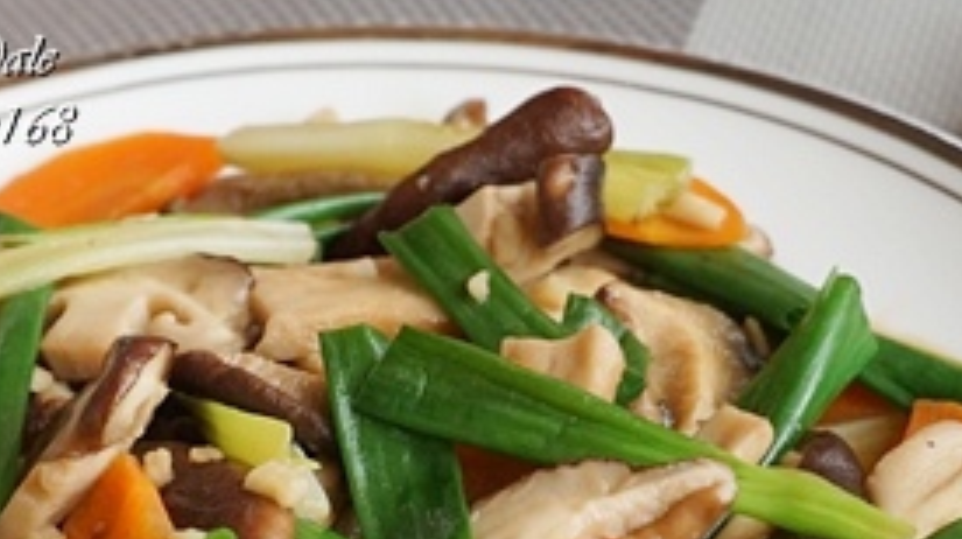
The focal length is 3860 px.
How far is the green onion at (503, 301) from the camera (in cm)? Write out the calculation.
Edge pixels: (392, 232), (639, 395)
Actual span ~ 4.2 cm
Apparent span = sqrt((639 - 392)**2 + (395 - 232)**2) = 296 px
Distance = focal length * actual span / apparent span = 3860 * 4.2 / 296 = 54.8 cm
